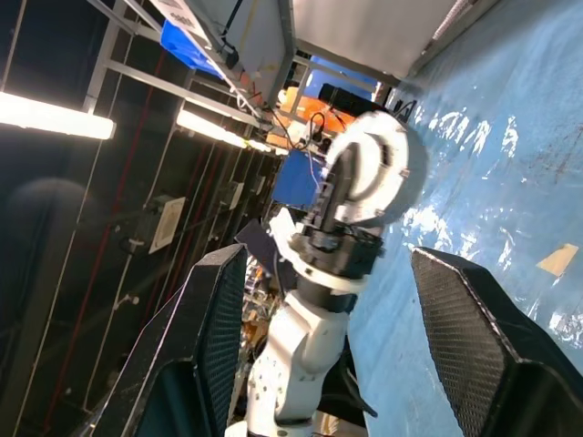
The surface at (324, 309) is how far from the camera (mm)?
285 mm

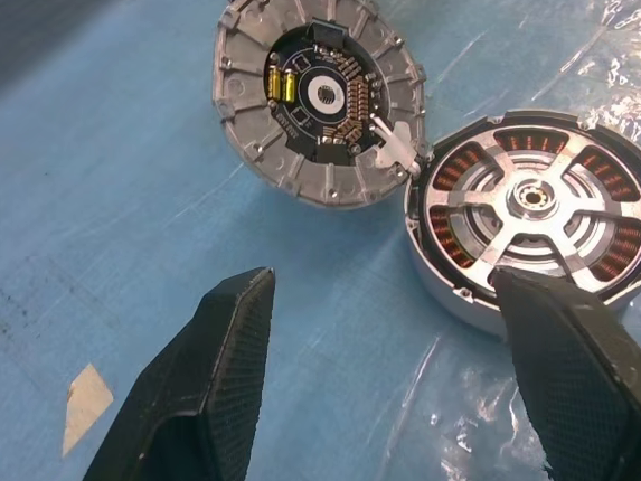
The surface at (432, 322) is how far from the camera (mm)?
178 mm

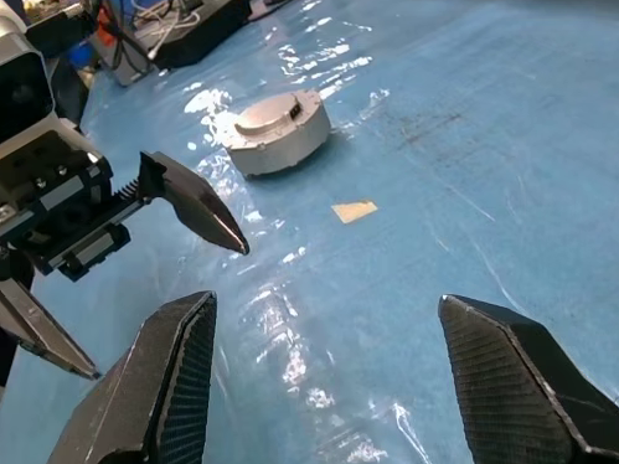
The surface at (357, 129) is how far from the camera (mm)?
406 mm

